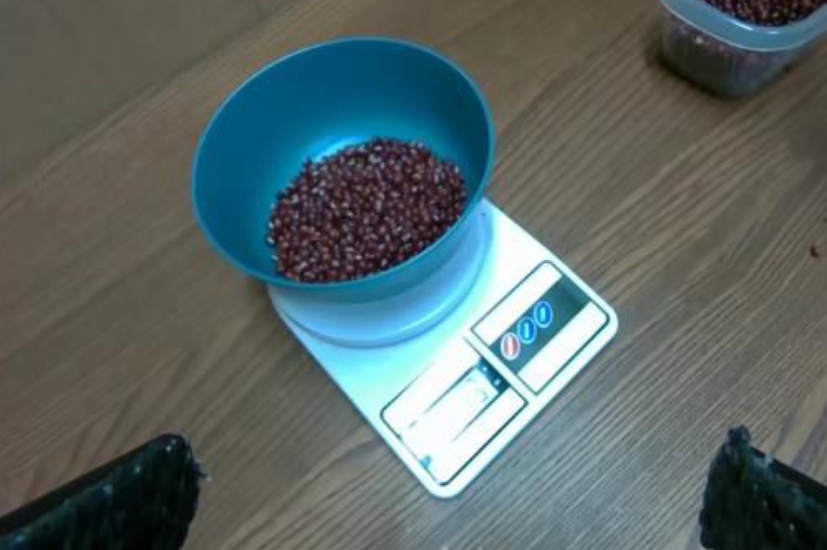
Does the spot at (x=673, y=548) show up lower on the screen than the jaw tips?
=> yes
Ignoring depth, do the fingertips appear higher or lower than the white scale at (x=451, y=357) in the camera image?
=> lower
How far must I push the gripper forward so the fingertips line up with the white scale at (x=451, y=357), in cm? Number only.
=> 19.6
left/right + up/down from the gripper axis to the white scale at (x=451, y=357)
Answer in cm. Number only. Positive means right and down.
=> [-0.5, 11.2]
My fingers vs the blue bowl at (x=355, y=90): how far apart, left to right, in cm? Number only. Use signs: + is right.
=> -6.9
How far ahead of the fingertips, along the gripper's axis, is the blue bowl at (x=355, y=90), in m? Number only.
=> 0.299
